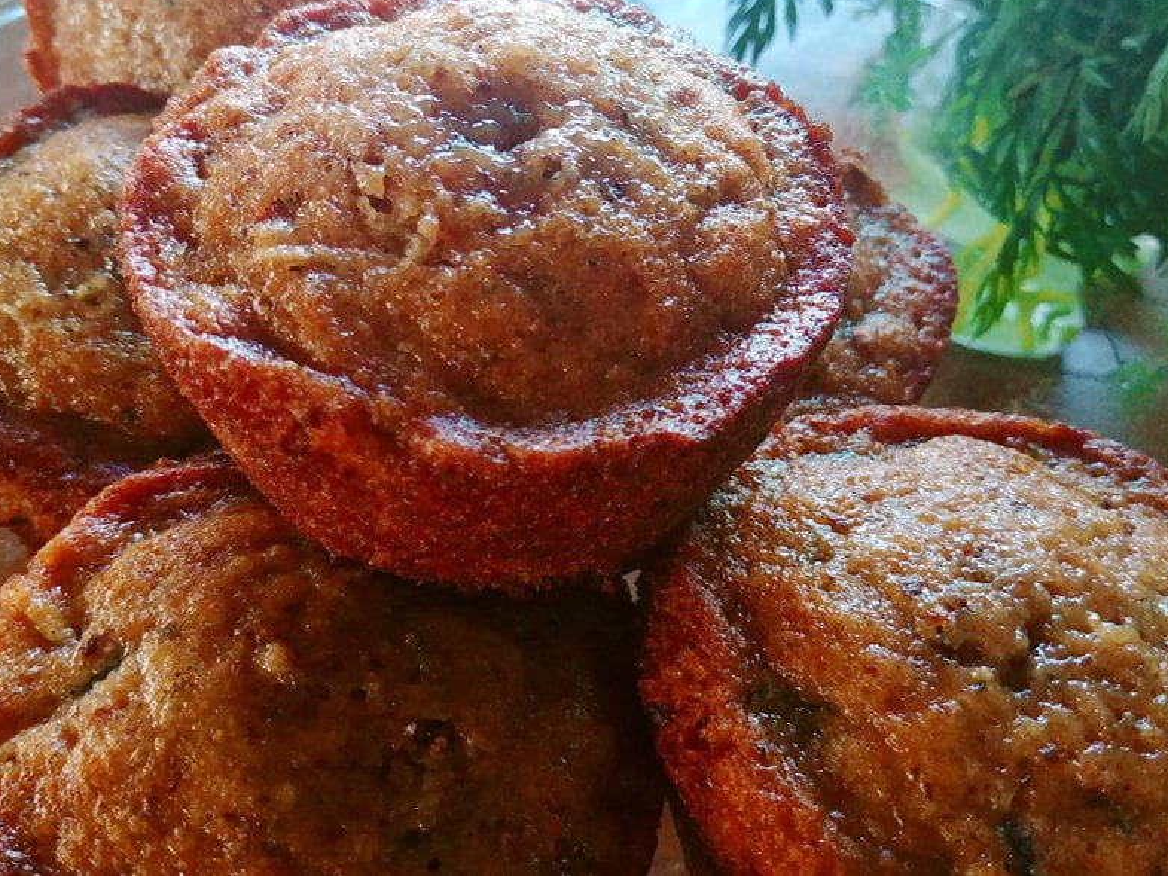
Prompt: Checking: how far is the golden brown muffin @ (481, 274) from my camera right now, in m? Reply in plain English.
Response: In this image, the depth of the golden brown muffin @ (481, 274) is roughly 0.155 m.

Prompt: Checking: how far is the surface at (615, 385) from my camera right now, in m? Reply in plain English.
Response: In this image, the depth of the surface at (615, 385) is roughly 0.158 m.

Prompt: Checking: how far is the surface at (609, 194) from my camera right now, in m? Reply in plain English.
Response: In this image, the depth of the surface at (609, 194) is roughly 0.162 m.

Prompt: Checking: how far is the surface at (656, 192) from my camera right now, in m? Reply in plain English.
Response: In this image, the depth of the surface at (656, 192) is roughly 0.165 m.

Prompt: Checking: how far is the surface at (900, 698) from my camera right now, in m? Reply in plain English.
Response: In this image, the depth of the surface at (900, 698) is roughly 0.158 m.

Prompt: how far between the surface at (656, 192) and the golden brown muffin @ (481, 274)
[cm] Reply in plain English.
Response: The direct distance between the surface at (656, 192) and the golden brown muffin @ (481, 274) works out to 2.2 cm.

